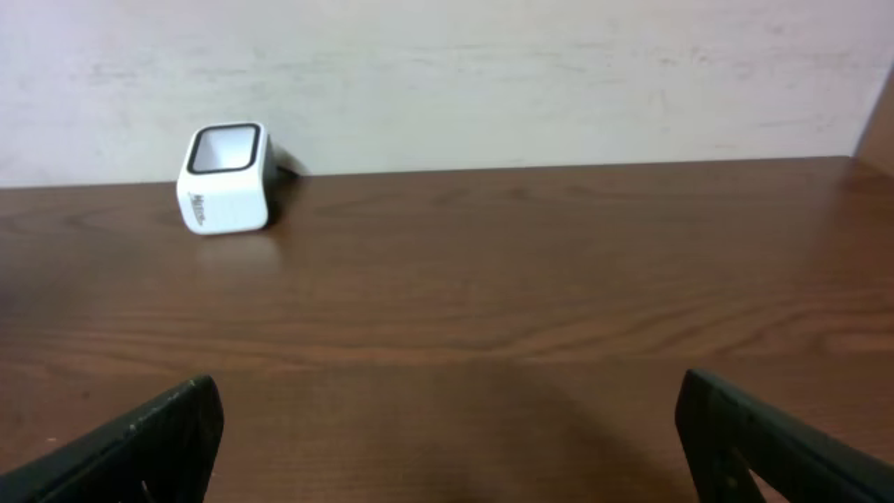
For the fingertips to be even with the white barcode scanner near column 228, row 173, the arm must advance 38.6 centimeters.
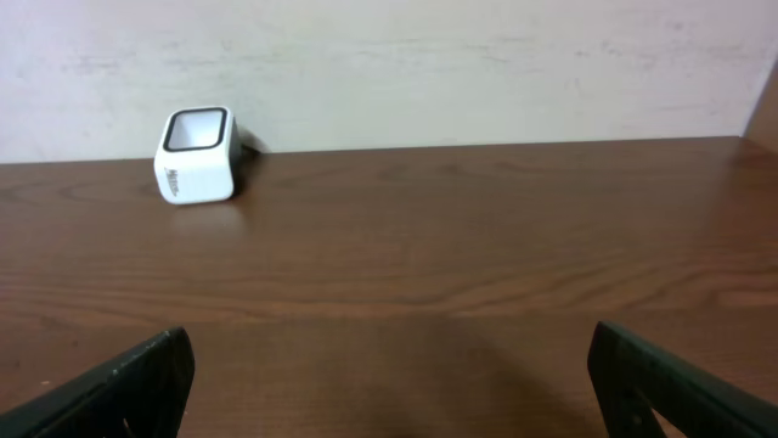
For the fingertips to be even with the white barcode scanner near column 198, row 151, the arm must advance 38.6 centimeters.
